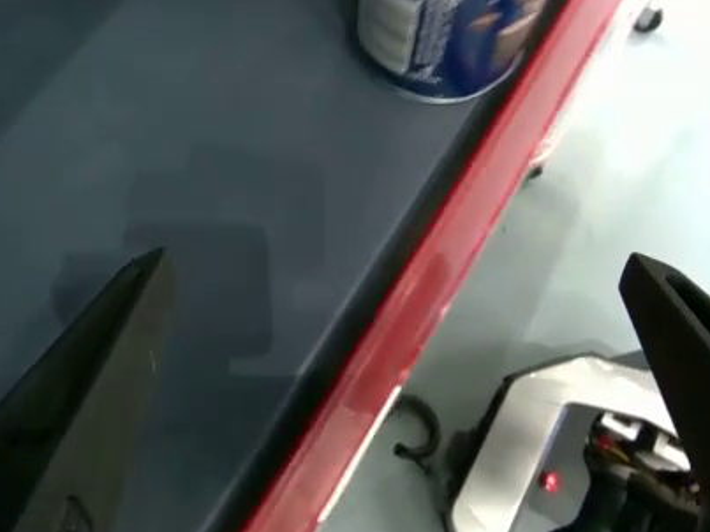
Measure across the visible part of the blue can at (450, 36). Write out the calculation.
Real size ≈ 5.9 cm
Edges: (358, 36), (527, 36)
Size in pixels = 527 - 358 = 169 px
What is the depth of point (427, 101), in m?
0.218
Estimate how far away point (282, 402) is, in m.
0.186
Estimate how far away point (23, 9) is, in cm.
22.5
